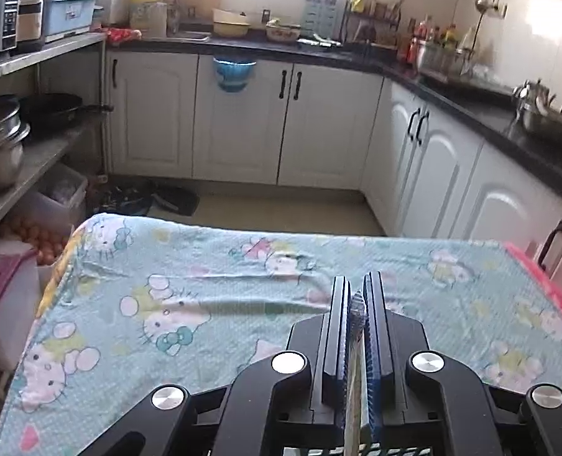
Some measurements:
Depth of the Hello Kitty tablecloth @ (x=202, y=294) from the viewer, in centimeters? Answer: 48.8 cm
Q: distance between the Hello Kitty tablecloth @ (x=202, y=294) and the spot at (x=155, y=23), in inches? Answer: 65.4 in
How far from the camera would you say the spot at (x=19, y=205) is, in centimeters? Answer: 108.4 cm
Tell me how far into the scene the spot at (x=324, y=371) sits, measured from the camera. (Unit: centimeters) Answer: 6.9 cm
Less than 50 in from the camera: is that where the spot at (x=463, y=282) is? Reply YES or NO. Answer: YES
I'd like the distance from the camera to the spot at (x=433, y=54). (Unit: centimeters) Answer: 142.4 cm
